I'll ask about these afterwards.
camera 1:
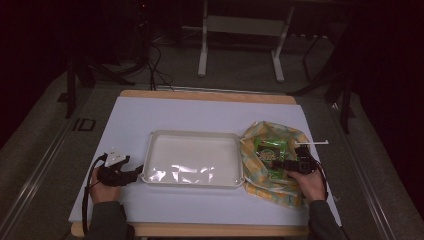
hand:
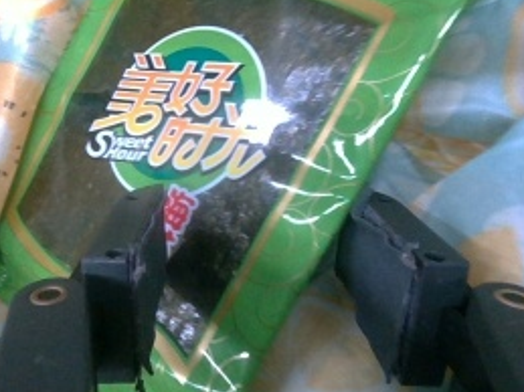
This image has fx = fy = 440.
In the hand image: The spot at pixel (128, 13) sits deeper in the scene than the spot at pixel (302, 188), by 3.2 centimetres.
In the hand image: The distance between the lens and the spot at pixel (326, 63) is 10.2 centimetres.
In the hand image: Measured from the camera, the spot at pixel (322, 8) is 10.5 centimetres away.
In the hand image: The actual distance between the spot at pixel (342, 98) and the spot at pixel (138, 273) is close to 5.8 centimetres.
